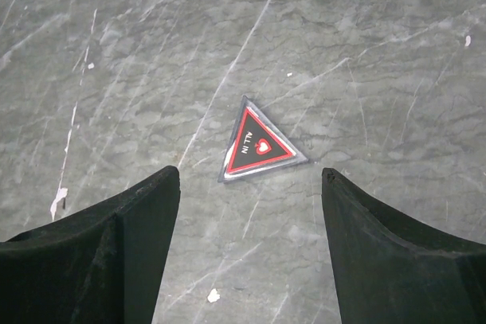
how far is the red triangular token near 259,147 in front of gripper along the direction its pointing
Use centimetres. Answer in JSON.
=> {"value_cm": 8.2}
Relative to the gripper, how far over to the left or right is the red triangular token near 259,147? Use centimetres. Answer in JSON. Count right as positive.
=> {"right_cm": 0.3}
